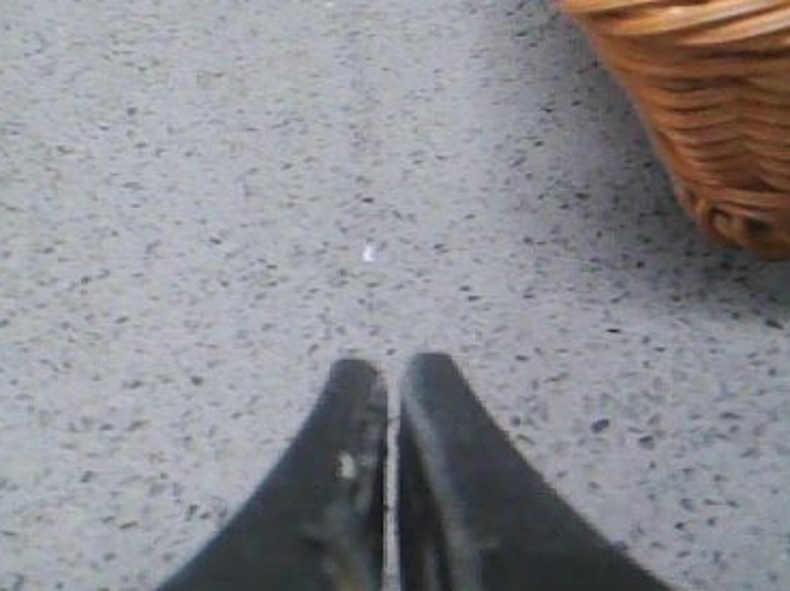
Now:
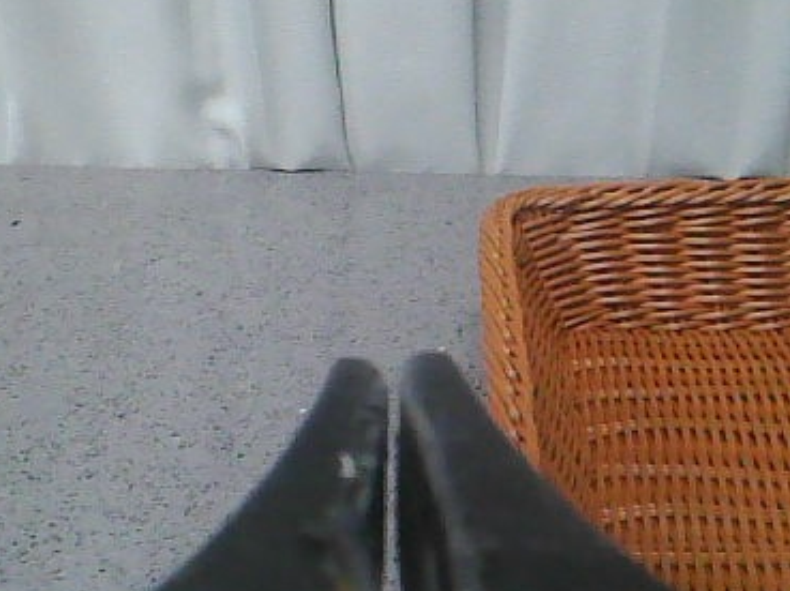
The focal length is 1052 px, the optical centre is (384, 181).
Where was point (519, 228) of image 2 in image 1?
out of view
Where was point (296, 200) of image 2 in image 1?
out of view
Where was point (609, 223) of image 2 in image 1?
out of view
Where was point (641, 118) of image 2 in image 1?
out of view
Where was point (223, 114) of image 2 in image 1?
out of view
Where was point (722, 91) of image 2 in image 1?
out of view
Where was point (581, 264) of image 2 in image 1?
out of view
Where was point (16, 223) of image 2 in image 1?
out of view
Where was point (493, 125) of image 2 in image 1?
out of view
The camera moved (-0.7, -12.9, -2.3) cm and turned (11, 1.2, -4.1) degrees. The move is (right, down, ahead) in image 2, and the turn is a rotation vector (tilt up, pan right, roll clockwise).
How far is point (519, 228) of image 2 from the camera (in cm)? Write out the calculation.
Same point in image 1: out of view, so can't triangulate
Depth by eye: about 45.0 cm
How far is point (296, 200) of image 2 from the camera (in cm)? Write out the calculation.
Same point in image 1: out of view, so can't triangulate
Depth by eye: about 62.4 cm
